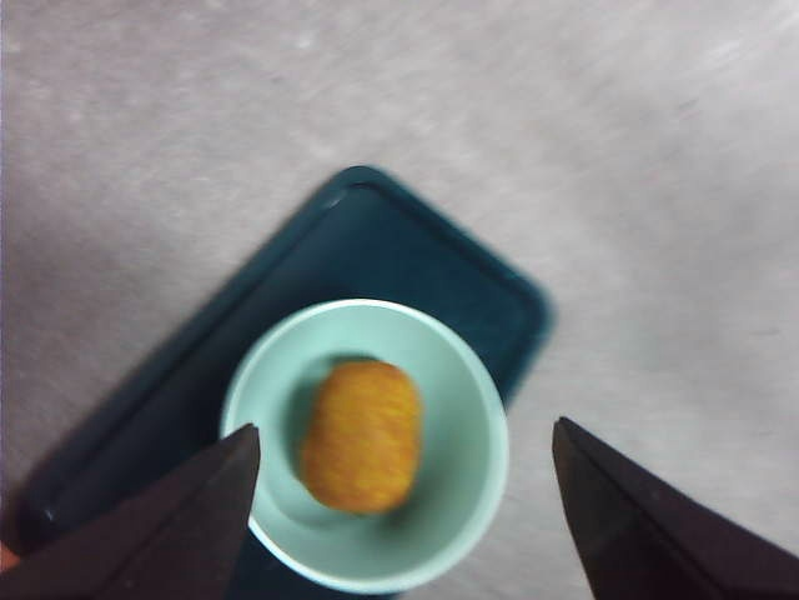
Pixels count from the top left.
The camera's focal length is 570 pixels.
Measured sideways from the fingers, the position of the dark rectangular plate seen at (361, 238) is 3.0 centimetres left.
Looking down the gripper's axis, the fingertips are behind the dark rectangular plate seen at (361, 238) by 22.9 centimetres.
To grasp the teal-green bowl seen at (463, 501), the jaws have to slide right.
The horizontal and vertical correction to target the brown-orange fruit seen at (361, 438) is 2.3 centimetres left and 7.9 centimetres down.
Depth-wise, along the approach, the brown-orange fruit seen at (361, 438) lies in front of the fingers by 11.6 centimetres.
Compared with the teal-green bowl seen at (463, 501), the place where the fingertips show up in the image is higher.
